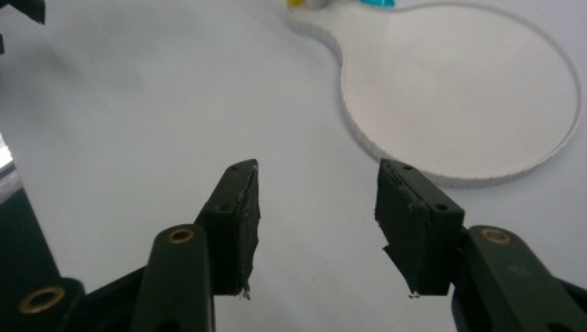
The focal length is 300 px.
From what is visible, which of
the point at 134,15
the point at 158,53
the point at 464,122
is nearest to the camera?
the point at 464,122

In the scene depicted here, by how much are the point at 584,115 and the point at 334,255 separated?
0.206 meters

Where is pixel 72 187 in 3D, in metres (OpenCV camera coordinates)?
(-0.187, 0.019, 0.253)

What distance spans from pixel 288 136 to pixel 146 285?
19.5 cm

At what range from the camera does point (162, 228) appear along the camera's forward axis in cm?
22.6

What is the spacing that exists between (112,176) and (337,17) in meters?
0.244

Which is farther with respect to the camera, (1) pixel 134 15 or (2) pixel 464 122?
(1) pixel 134 15

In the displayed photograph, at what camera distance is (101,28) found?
334mm

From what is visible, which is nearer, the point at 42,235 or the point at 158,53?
the point at 42,235

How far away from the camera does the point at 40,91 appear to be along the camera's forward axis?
1.006 feet

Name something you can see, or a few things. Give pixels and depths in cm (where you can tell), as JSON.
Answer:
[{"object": "disc", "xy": [457, 90], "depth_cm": 22.9}, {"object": "yellow scrap", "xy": [296, 3]}]

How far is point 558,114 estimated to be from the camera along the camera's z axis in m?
0.210

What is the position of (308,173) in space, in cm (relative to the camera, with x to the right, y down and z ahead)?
(1.1, 0.6, 22.7)

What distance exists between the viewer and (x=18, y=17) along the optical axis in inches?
14.31

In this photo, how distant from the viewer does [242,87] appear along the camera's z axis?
27.0cm

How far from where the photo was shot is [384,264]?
7.59 inches

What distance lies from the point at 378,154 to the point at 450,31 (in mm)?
136

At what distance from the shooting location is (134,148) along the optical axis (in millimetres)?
260
